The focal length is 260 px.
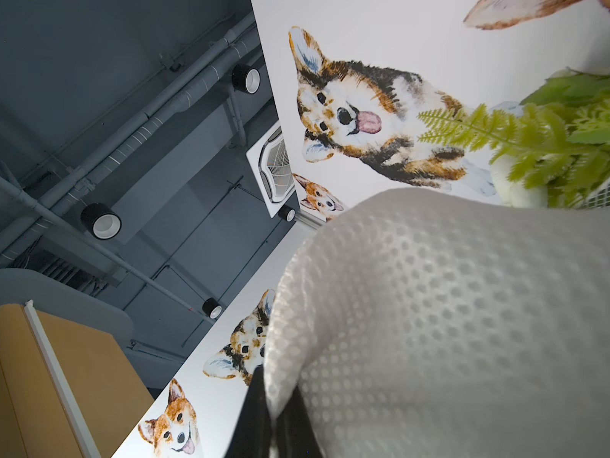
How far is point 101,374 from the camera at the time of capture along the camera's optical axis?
129.8cm

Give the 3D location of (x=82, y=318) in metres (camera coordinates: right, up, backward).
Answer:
(-1.486, -0.554, -1.524)

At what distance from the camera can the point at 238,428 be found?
0.206ft

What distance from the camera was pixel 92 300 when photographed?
5.056ft

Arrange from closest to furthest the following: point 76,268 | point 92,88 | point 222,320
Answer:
1. point 222,320
2. point 76,268
3. point 92,88

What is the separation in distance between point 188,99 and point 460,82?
5.979 ft

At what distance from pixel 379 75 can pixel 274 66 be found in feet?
0.728

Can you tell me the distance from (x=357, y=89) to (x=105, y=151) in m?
1.634

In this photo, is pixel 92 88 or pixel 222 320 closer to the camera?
pixel 222 320

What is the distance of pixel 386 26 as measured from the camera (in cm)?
37.4

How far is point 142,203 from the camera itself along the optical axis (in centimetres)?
195.8

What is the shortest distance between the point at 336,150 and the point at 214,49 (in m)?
1.756

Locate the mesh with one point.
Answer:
[452,316]

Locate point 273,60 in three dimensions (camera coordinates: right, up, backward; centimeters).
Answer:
(-6.6, 31.5, -51.3)

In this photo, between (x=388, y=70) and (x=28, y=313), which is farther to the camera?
(x=28, y=313)

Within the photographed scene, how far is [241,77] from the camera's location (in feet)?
6.202

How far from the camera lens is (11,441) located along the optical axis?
31.48 inches

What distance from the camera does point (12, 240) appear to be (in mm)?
1195
